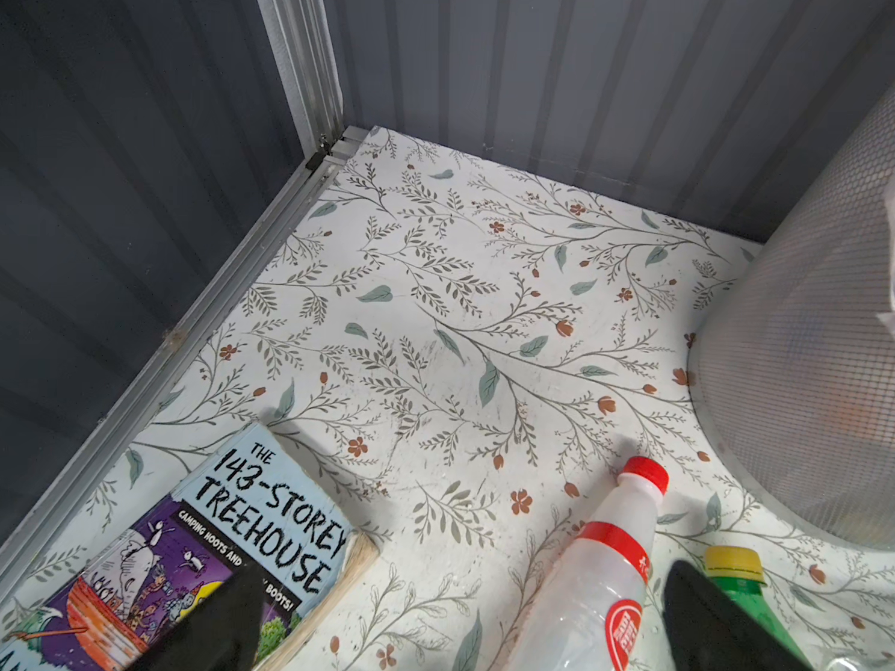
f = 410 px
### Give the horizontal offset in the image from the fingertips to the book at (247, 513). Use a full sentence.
Laterally, the book at (247, 513) lies away from the gripper tips by 136 millimeters to the left.

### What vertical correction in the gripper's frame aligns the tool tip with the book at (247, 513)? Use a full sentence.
The gripper's vertical error to the book at (247, 513), expressed in its own frame, is 115 millimeters down.

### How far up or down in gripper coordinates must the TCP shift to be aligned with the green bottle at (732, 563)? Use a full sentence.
The TCP, moving up or down in the gripper's own frame to center on the green bottle at (732, 563), needs to go 129 millimeters down.

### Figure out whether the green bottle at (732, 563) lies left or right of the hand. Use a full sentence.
Compared with the jaws, the green bottle at (732, 563) is off to the right.

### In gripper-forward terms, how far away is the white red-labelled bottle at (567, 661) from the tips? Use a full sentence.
Projected onto the approach axis, the distance from the fingertips to the white red-labelled bottle at (567, 661) comes to 60 millimeters.

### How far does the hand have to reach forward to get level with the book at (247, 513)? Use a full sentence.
The book at (247, 513) lies ahead of the gripper tips, along the gripper axis, by 131 millimeters.

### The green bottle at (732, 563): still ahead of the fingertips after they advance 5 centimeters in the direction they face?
Yes.

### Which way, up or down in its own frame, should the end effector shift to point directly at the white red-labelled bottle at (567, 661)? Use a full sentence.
To aim directly at the white red-labelled bottle at (567, 661), the end effector must shift, in its own frame, down.

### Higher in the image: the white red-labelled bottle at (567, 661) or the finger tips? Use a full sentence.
The finger tips are higher in the image.

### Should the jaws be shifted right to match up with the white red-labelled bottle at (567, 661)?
Yes.

